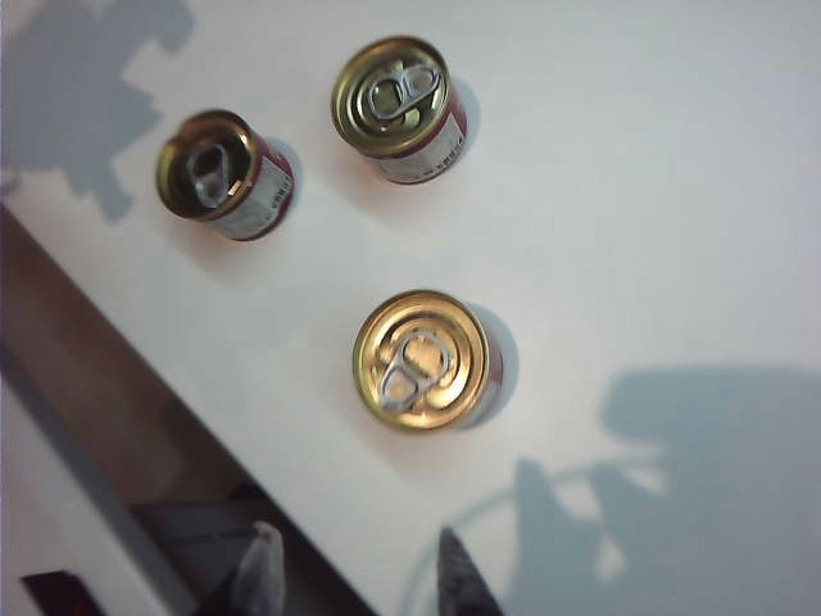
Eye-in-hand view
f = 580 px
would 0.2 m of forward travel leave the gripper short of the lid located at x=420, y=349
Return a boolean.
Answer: False
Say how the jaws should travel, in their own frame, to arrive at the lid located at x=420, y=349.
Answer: Right by 0.007 m / down by 0.051 m / forward by 0.123 m
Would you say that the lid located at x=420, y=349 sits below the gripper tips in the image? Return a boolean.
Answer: False
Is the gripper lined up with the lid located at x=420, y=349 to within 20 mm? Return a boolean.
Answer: False
